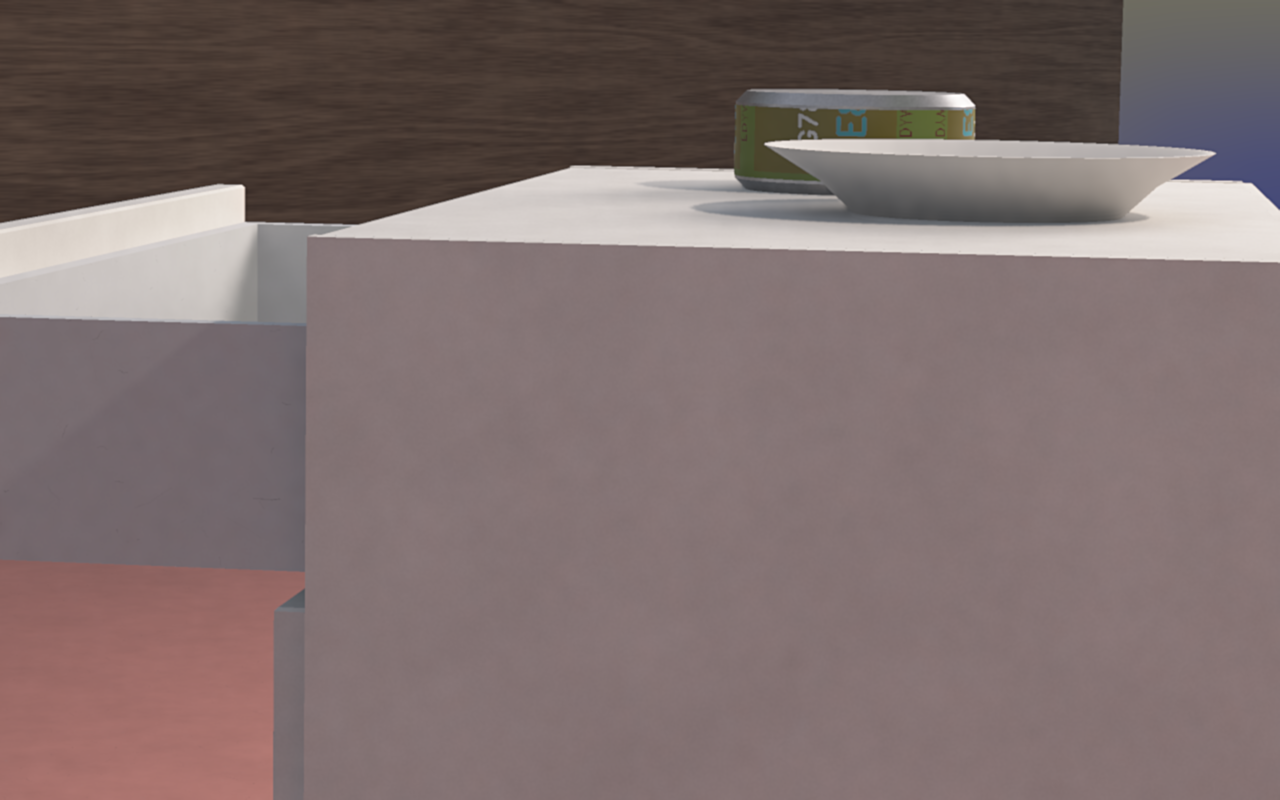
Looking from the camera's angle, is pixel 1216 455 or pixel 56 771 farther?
pixel 56 771

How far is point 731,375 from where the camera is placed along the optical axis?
86.1 cm

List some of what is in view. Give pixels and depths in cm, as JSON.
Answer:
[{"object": "plate", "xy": [988, 177], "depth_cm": 97.6}]

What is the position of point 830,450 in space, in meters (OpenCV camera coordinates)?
(0.050, 0.013, 0.859)

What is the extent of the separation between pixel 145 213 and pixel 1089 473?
0.457 m

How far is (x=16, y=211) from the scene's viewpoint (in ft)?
15.324

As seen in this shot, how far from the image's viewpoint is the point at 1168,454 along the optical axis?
84.8 centimetres

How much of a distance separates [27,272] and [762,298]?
302 mm

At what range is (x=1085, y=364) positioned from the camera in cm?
84.8

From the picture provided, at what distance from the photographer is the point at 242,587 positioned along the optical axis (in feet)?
9.971

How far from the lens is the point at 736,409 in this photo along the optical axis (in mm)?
861

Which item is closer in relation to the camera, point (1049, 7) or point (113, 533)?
point (113, 533)

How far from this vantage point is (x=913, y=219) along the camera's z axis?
1.003 metres

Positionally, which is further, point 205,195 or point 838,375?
point 205,195

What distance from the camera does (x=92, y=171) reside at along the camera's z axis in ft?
15.625

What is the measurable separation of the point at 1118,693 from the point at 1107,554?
0.037 m

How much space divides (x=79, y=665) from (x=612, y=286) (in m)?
1.873

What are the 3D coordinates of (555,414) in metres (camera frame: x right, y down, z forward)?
(-0.022, 0.004, 0.868)
